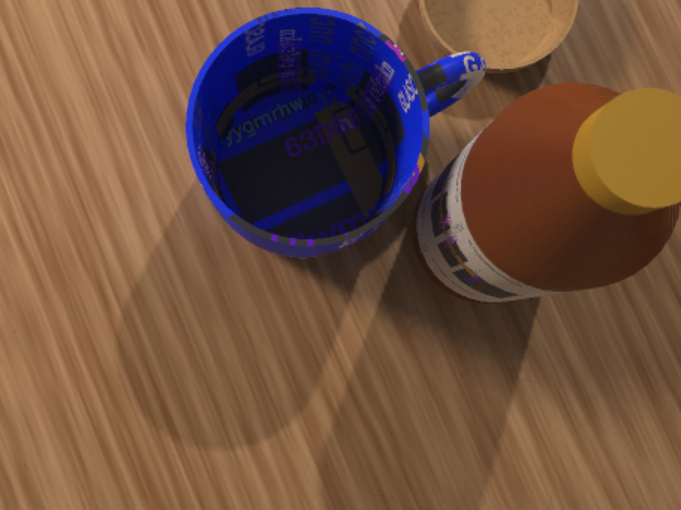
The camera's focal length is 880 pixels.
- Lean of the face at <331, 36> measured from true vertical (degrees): 1 degree
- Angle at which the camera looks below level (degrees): 83 degrees
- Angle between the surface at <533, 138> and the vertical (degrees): 29 degrees
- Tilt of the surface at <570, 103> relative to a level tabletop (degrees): 61 degrees
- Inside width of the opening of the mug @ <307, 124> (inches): 3.1 in
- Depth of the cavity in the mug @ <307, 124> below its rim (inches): 3.3 in
